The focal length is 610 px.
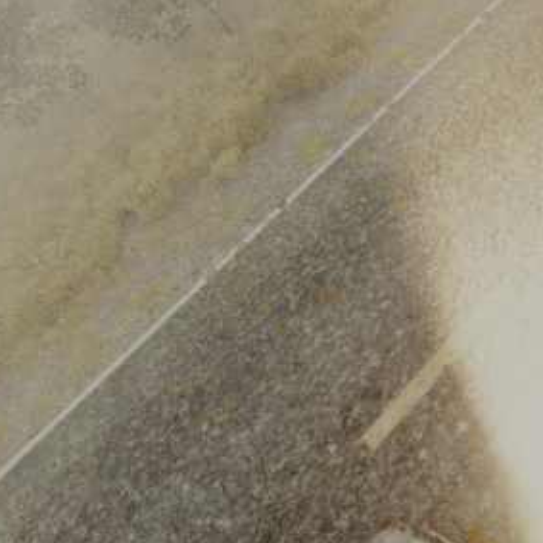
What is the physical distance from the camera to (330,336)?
5.38m

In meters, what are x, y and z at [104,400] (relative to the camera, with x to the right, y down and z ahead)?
(-1.69, 1.34, 7.00)

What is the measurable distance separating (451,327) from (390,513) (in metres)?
1.44

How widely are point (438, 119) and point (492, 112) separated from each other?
2.33ft

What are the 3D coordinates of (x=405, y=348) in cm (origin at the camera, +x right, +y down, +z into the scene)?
(108, 60, 475)

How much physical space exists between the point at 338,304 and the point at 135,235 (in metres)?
5.21

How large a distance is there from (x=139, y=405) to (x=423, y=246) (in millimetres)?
3245

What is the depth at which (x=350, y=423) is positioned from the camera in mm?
4615

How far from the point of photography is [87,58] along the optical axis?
21.3 metres

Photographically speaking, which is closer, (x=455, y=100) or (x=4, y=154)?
(x=455, y=100)

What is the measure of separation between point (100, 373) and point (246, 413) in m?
2.92

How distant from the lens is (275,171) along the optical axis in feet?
28.6

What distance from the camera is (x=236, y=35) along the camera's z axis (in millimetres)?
13301

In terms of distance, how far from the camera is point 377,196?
253 inches

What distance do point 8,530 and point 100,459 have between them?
107cm

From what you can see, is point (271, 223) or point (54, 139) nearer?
point (271, 223)

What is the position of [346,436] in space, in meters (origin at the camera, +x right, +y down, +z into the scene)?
(0.58, 1.21, 4.55)

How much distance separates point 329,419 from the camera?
4.77 metres

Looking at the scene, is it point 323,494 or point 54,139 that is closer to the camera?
point 323,494

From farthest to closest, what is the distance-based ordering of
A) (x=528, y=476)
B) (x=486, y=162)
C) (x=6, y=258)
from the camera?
(x=6, y=258) > (x=486, y=162) > (x=528, y=476)

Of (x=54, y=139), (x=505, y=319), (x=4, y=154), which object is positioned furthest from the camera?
(x=4, y=154)

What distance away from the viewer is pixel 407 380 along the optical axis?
14.9 feet

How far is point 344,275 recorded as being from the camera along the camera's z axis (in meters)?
5.84
